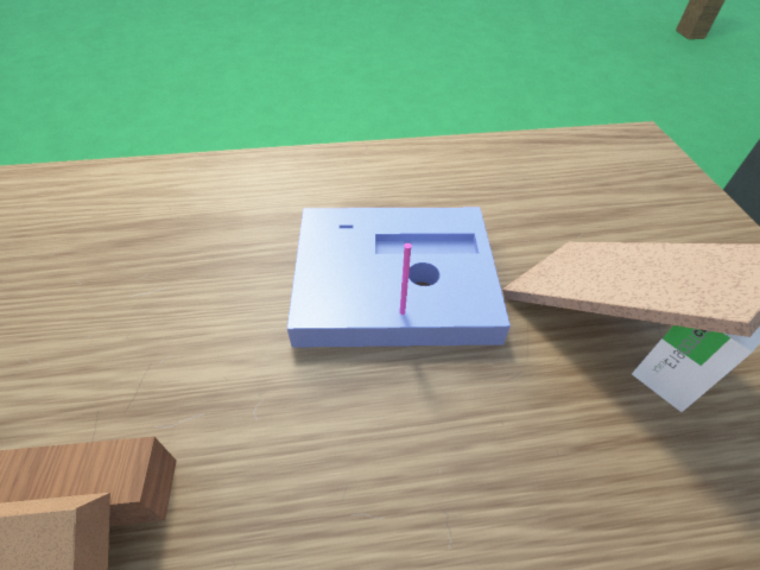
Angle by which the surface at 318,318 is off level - 0 degrees
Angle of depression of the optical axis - 49 degrees
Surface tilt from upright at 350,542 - 90 degrees
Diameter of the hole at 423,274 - 2.4 centimeters
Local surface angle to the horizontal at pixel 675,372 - 90 degrees
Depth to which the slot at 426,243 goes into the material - 0.8 centimeters
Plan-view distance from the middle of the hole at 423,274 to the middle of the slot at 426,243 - 3.3 centimeters
